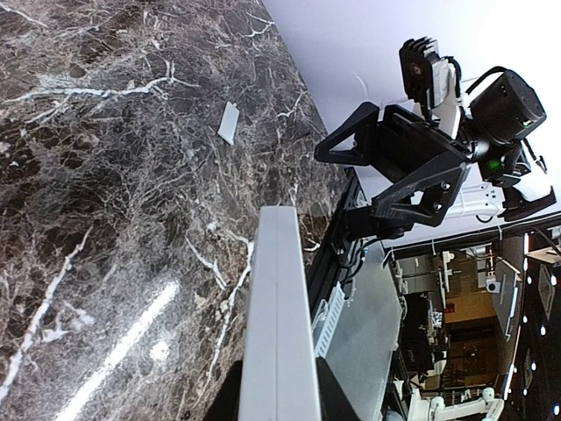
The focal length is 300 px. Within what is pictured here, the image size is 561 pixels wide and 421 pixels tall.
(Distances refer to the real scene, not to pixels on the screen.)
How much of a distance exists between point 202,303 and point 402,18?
2.199ft

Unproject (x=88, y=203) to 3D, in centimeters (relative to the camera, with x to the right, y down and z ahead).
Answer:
(-14.3, -0.7, 20.4)

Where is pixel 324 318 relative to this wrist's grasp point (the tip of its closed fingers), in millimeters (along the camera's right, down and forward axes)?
(81, 121, 373)

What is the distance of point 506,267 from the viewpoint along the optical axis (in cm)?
72.3

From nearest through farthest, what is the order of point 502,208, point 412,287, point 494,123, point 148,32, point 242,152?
point 494,123 → point 148,32 → point 242,152 → point 502,208 → point 412,287

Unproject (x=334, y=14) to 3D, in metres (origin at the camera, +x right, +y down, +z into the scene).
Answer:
(0.139, -0.448, 0.576)

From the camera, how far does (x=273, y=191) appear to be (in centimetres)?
42.5

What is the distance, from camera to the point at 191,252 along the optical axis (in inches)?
11.15

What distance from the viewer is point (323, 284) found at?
0.494 meters

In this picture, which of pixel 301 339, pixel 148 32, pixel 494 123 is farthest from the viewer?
pixel 148 32

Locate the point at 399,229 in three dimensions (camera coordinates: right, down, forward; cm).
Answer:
(23.1, 3.3, 52.0)

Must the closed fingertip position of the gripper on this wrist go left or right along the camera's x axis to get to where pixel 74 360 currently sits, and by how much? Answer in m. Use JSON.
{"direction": "left", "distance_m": 0.144}

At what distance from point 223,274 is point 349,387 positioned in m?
0.384

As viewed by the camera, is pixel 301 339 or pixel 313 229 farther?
pixel 313 229

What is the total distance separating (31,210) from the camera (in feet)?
0.535

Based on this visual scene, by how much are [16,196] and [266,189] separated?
1.010ft

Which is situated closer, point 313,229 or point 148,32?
point 148,32

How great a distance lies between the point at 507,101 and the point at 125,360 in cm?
39.2

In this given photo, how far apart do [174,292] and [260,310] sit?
0.190 metres

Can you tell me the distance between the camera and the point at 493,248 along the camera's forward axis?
0.727 meters

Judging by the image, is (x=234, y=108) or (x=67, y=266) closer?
(x=67, y=266)

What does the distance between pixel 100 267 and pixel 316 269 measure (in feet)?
1.150

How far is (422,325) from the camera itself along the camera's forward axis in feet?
9.873

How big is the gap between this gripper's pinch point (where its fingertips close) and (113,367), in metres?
0.170

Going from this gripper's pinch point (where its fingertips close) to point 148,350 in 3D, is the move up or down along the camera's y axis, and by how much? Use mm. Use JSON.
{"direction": "down", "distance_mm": 61}

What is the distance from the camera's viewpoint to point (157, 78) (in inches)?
11.19

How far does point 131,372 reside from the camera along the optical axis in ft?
0.650
